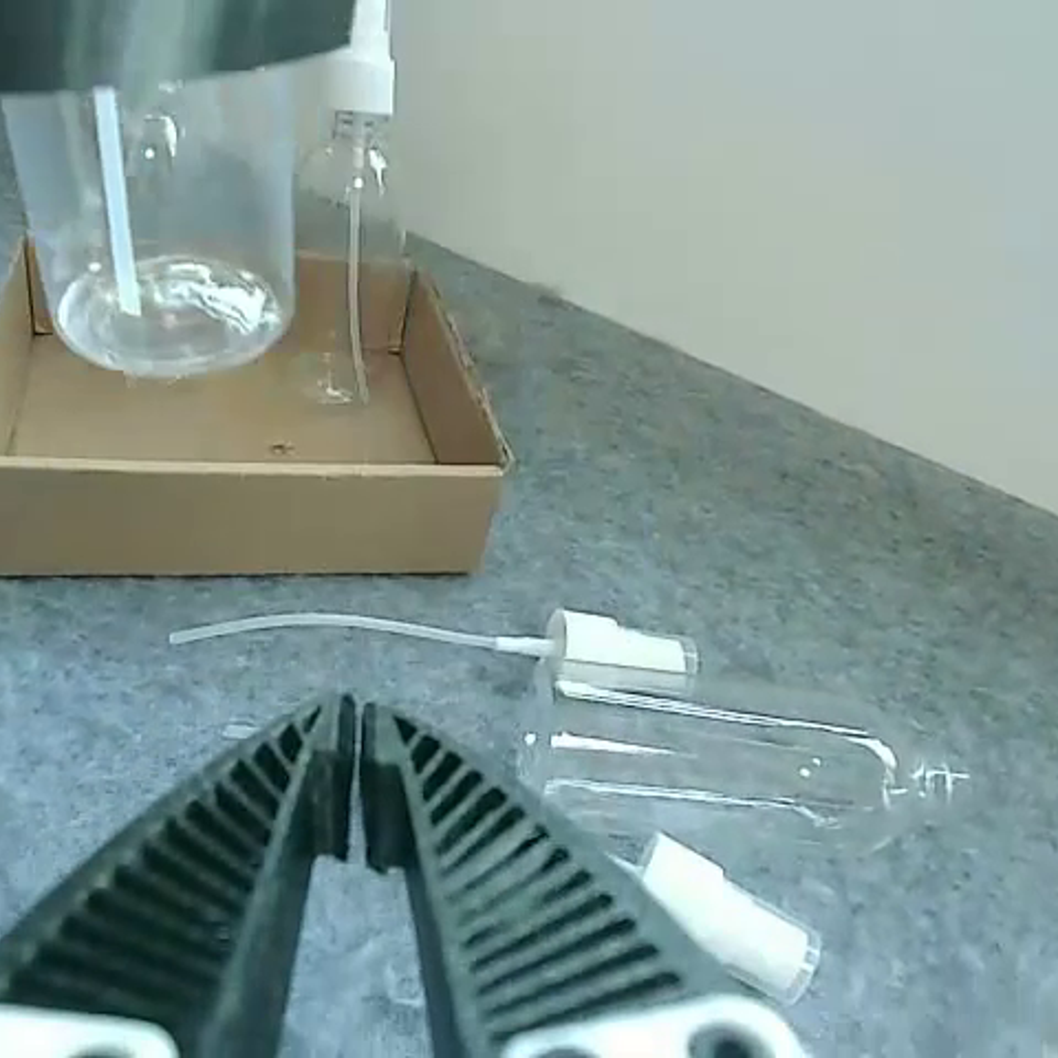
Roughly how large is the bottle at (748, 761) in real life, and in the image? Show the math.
Physical size: about 13.0 cm
Edge pixels: (522, 746), (966, 777)
Size in the image = sqrt((966 - 522)^2 + (777 - 746)^2) = 445 px
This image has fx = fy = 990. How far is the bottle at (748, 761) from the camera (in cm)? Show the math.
Depth = focal length * physical size / size in the image = 990 * 13.0 / 445 = 28.9 cm
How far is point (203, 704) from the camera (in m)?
0.26
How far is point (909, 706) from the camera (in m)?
0.30
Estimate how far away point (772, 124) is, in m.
0.41
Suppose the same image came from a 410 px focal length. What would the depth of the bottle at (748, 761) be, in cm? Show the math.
Depth = focal length * physical size / size in the image = 410 * 13.0 / 445 = 12.0 cm
